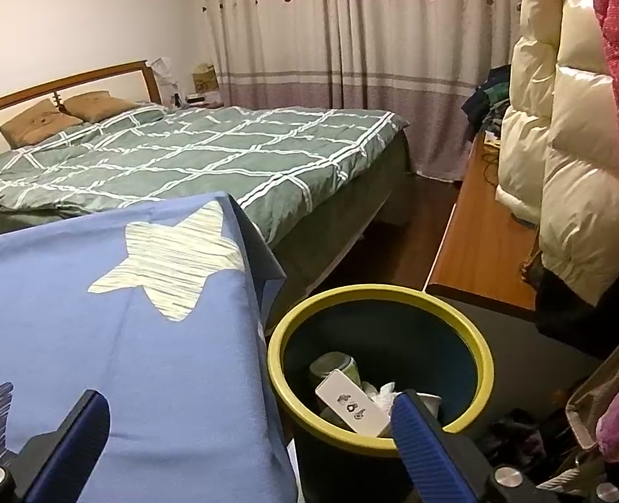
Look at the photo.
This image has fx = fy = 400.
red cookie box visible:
no
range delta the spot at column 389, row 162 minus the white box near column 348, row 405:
161.7 cm
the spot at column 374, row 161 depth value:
174.6 cm
